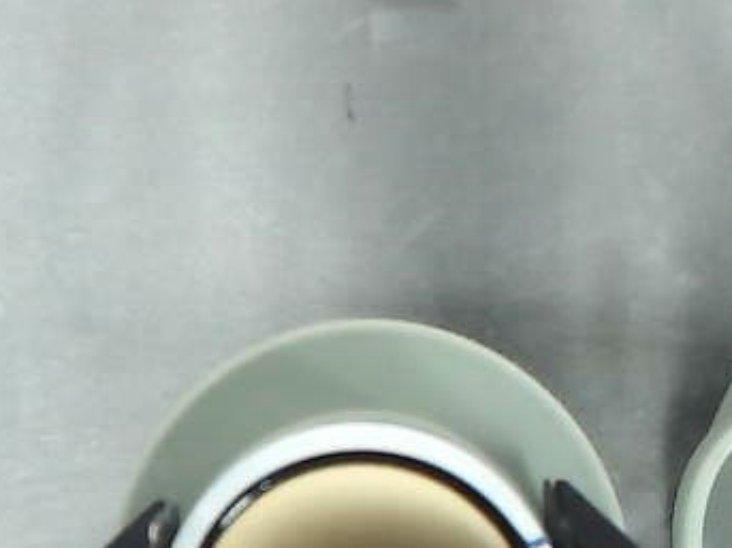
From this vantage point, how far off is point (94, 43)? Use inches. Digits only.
15.6

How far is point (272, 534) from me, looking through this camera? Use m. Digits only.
0.101

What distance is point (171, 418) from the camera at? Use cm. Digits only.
12.9

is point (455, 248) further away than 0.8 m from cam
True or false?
false

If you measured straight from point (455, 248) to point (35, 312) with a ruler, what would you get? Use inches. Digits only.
6.6

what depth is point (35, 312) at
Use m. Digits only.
0.381

